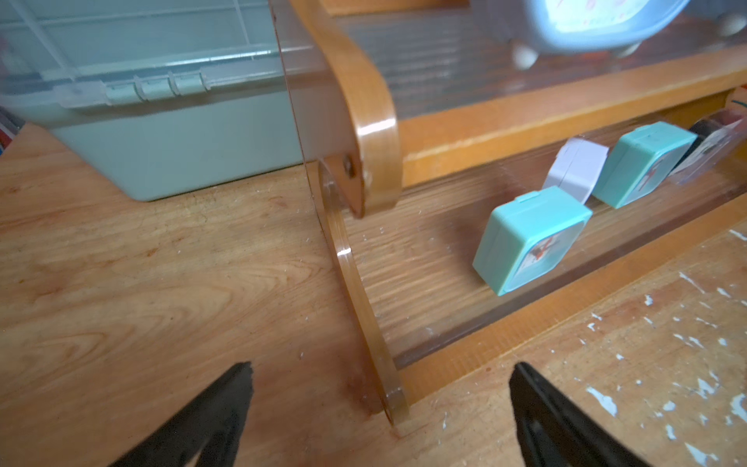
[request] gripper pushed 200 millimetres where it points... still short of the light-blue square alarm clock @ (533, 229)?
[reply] Nope.
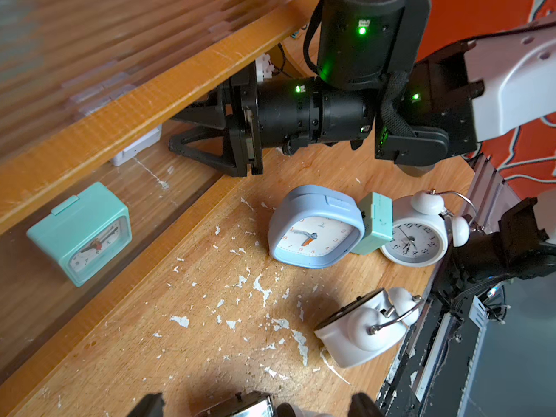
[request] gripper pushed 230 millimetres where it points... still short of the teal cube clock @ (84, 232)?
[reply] Nope.
